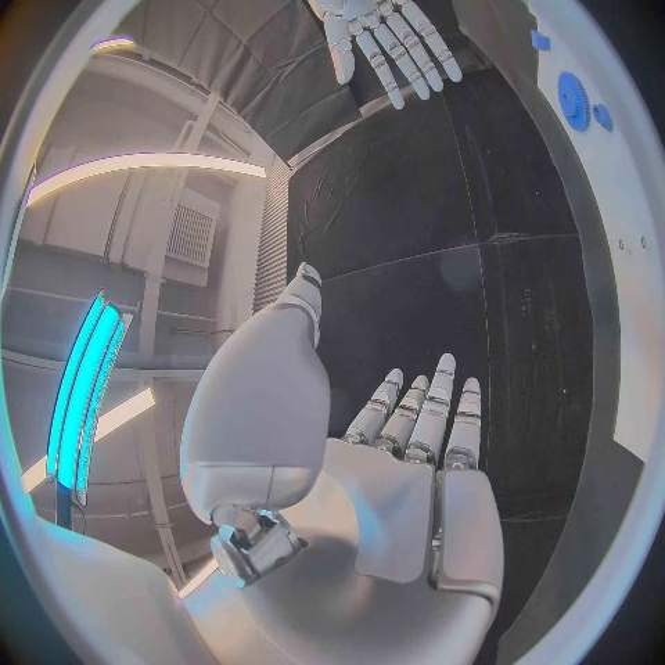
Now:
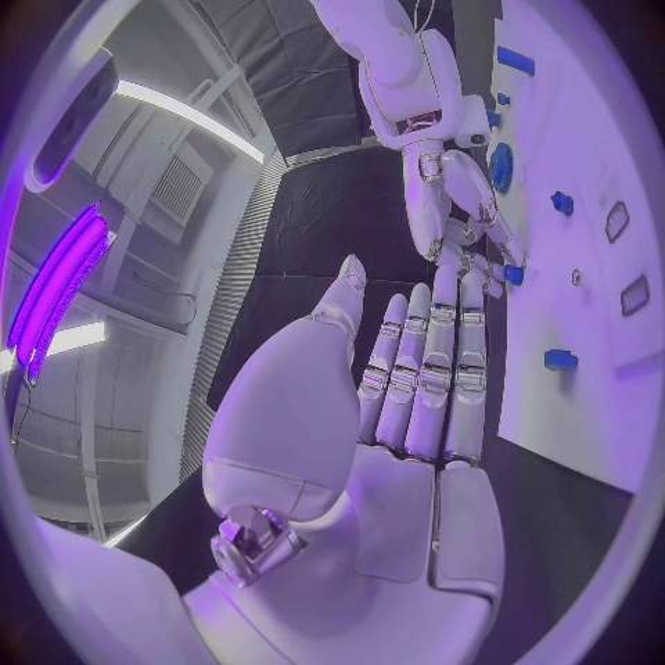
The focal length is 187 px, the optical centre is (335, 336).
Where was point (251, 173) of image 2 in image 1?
[257, 191]
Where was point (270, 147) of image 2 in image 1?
[269, 157]
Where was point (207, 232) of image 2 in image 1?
[230, 264]
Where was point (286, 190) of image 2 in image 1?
[296, 193]
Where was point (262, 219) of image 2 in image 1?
[280, 232]
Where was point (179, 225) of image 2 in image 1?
[202, 267]
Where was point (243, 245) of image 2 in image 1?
[268, 265]
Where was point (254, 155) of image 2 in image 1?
[255, 173]
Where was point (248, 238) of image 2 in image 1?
[271, 256]
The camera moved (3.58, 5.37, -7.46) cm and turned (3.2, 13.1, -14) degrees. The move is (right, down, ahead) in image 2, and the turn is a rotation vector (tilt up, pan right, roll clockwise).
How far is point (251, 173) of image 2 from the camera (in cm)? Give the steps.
In image 1: (257, 191)
Lens distortion: too large to triangulate
Estimated depth ≈ 152.7 cm
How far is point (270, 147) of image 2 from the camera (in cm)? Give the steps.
In image 1: (269, 157)
Lens distortion: too large to triangulate
Estimated depth ≈ 156.9 cm
